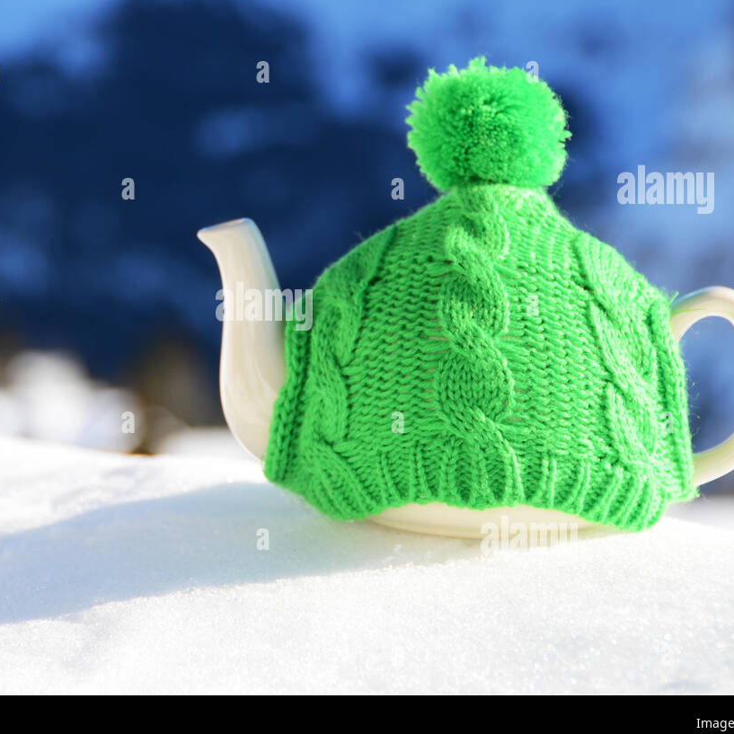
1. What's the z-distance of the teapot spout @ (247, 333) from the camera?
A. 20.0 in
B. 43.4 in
A. 20.0 in
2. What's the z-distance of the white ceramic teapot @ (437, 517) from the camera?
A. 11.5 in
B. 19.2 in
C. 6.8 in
B. 19.2 in
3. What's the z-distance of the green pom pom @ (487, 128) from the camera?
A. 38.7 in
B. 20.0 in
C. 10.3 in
B. 20.0 in
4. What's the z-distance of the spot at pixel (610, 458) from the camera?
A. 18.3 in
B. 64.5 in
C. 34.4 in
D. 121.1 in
A. 18.3 in
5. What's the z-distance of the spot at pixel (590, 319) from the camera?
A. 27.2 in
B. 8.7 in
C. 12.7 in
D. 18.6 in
D. 18.6 in
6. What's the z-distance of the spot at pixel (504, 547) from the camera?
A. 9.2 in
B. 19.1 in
B. 19.1 in
